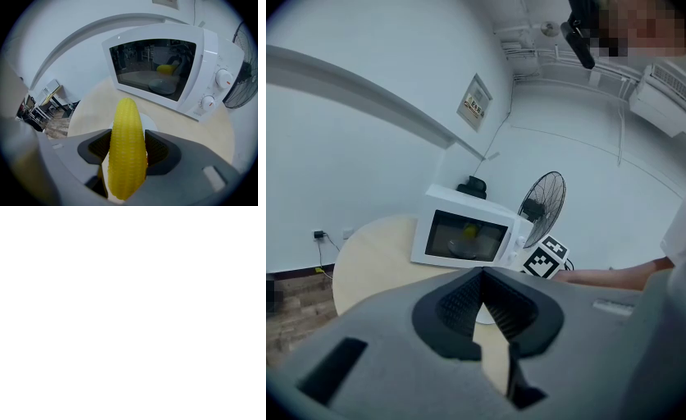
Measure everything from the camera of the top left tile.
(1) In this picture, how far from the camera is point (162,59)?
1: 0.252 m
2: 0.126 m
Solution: 2
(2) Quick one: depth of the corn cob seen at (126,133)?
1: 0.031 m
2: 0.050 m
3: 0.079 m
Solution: 3
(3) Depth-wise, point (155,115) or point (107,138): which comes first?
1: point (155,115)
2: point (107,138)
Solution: 2
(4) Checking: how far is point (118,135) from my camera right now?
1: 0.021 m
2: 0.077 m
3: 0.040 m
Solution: 2
